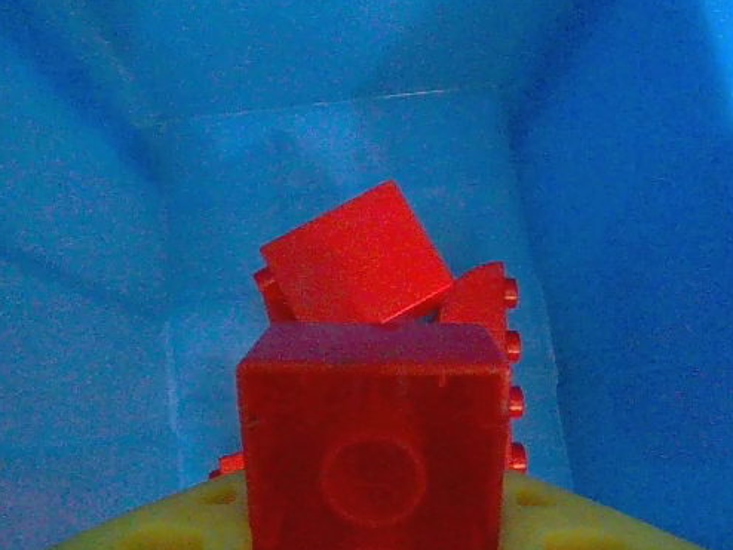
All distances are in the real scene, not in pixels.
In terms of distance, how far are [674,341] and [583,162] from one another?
0.053 m

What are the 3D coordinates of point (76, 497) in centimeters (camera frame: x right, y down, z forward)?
(-6.5, 4.9, 12.6)

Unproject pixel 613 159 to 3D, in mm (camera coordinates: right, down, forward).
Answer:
(56, -26, 131)

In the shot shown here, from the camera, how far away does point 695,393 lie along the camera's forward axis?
0.108 m

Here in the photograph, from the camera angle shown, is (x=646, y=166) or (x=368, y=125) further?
(x=368, y=125)

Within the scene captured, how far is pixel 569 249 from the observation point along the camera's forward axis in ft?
0.525

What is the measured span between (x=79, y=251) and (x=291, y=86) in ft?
0.292

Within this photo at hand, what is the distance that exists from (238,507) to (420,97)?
166 mm

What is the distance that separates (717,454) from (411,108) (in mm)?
148

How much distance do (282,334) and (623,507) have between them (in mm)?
119

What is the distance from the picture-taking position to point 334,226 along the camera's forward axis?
0.148 m

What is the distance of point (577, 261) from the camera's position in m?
0.155

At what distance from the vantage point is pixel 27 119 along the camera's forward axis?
130mm

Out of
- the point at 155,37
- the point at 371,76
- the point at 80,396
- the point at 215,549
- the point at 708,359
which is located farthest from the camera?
the point at 371,76

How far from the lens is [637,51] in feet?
0.386

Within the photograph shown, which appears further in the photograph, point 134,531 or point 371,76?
point 371,76

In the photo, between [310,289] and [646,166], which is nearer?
[646,166]

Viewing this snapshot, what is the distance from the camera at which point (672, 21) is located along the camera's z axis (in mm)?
104

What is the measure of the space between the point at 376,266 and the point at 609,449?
7.7 cm

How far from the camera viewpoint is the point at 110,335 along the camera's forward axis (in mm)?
155

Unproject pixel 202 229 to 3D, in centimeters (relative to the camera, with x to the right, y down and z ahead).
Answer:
(-5.7, -1.6, 20.1)

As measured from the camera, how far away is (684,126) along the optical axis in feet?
0.343

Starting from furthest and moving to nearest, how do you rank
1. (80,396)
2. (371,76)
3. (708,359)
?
(371,76)
(80,396)
(708,359)
